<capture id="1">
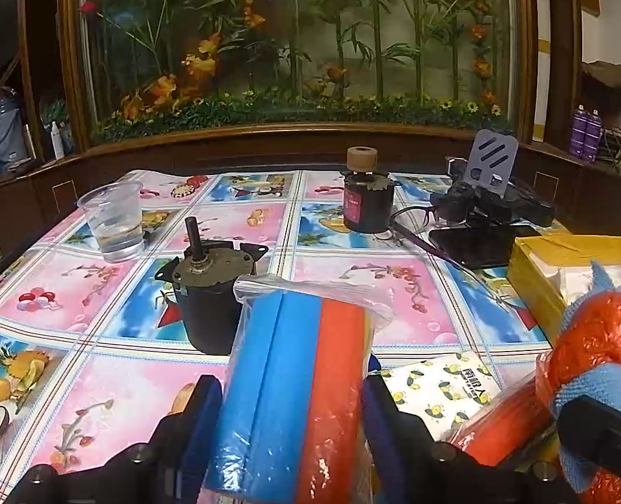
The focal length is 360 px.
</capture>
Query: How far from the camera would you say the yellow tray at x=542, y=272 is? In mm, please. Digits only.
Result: 250
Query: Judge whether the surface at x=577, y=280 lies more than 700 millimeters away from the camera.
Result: no
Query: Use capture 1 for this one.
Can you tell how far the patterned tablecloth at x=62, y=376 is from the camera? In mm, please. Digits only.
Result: 206
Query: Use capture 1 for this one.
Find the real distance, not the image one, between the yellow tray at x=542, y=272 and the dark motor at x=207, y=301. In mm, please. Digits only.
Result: 261
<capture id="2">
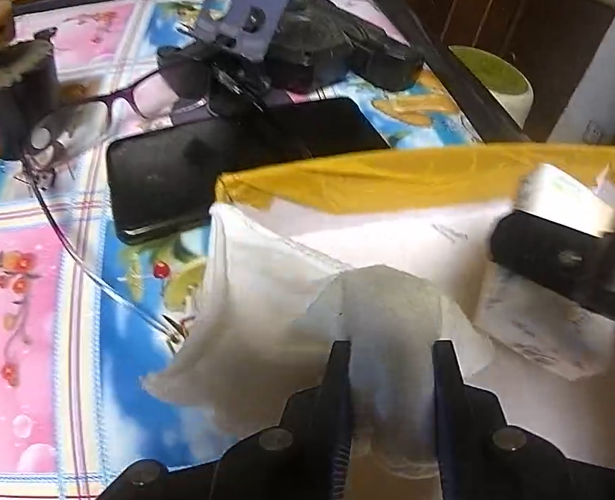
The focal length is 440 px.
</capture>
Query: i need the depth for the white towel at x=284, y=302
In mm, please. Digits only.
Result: 135
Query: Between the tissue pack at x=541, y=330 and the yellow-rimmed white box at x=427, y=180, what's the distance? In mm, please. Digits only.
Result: 97
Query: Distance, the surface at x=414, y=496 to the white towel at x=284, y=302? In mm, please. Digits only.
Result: 87
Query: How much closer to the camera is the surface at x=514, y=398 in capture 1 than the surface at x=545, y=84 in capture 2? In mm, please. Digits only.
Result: 1090
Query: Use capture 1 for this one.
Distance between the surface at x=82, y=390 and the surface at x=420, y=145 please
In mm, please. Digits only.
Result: 1283
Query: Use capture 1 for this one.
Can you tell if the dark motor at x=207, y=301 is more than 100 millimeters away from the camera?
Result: yes
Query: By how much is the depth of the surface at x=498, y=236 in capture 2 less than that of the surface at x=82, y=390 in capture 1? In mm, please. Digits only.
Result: 66
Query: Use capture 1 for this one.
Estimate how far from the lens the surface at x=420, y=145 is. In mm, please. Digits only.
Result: 1237
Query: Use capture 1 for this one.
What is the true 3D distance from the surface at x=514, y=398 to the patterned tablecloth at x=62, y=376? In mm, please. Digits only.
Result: 299
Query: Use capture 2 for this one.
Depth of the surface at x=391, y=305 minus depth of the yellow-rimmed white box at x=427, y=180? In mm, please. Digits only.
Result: -87
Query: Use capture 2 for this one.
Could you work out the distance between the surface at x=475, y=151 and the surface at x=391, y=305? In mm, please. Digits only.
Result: 119
